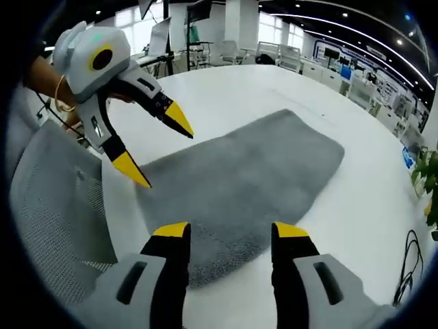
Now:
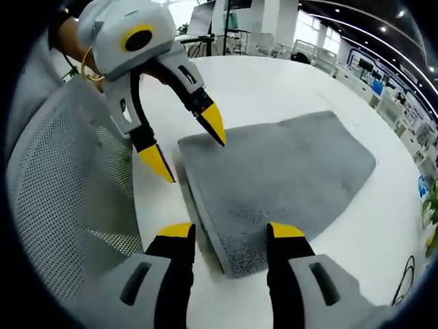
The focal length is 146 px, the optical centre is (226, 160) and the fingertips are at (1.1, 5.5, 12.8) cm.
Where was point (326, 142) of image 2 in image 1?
[284, 144]
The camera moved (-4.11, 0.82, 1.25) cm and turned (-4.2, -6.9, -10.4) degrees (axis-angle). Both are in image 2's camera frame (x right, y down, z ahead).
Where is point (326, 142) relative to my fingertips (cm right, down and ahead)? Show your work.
In image 1: (284, 144)
Lens distortion: too large to triangulate
Estimated depth: about 22.5 cm
Right of the camera: about 19.0 cm
Down from the camera: about -3.3 cm
From the fingertips = (right, down, depth) - fingertips = (19.0, -3.3, 22.5) - (1.1, 5.5, 12.8) = (17.9, -8.8, 9.7) cm
Between the fingers? no
